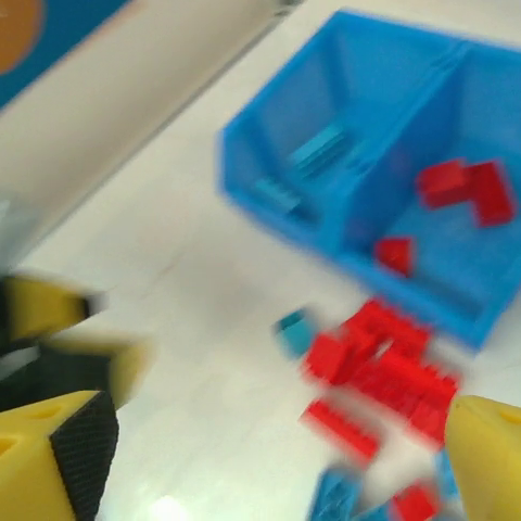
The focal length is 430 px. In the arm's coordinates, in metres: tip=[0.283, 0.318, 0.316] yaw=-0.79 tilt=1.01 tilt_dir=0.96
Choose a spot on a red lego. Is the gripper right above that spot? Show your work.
Red lego: at (356, 440)
Spot straight below the gripper: (377, 478)
Error right in the image ~ -0.011 m
Error up in the image ~ 0.027 m
Image right, in the arm's axes = (cos(yaw), sin(yaw)) = (cos(-0.79), sin(-0.79)) = (0.704, -0.710)
Image up, in the arm's axes = (-sin(yaw), cos(yaw)) = (0.710, 0.704)
Move = error right * image right + error up * image up = -0.011 * (0.704, -0.710) + 0.027 * (0.710, 0.704) = (0.011, 0.027) m
Goal = tip + move = (0.283, 0.318) + (0.011, 0.027) = (0.294, 0.345) m
Length of the move = sqrt(0.011**2 + 0.027**2) = 0.029 m
Lined up (within 0.02 m)? 0.029 >= 0.02, so no
